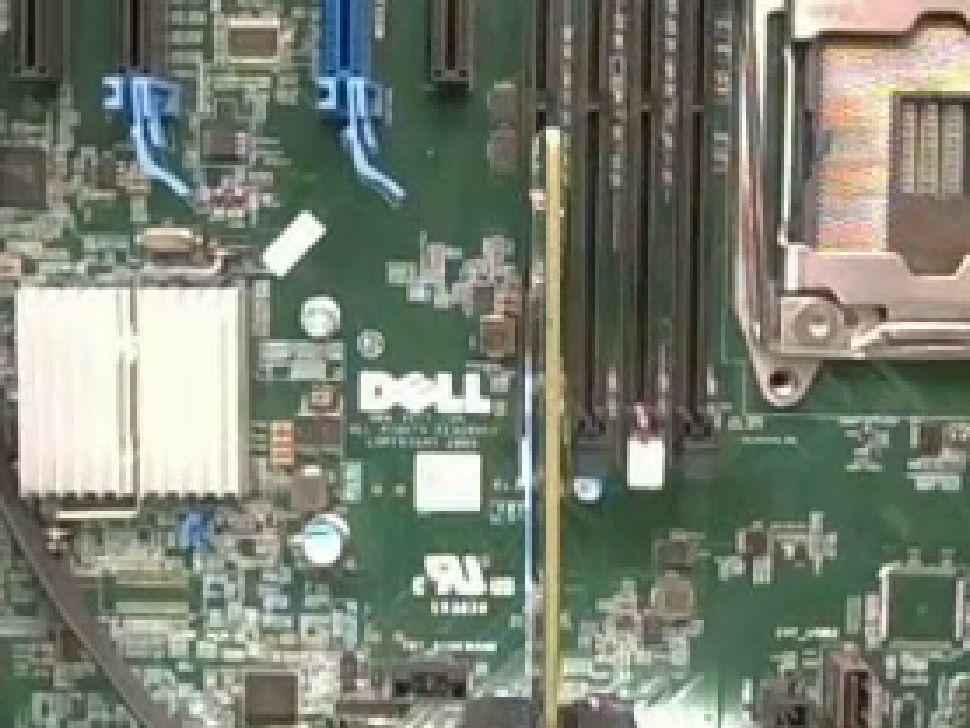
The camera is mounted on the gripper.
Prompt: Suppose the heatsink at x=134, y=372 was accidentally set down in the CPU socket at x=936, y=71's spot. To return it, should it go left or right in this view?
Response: left

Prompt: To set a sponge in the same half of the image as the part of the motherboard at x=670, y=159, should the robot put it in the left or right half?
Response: right

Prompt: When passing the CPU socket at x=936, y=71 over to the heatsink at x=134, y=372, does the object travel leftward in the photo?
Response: yes

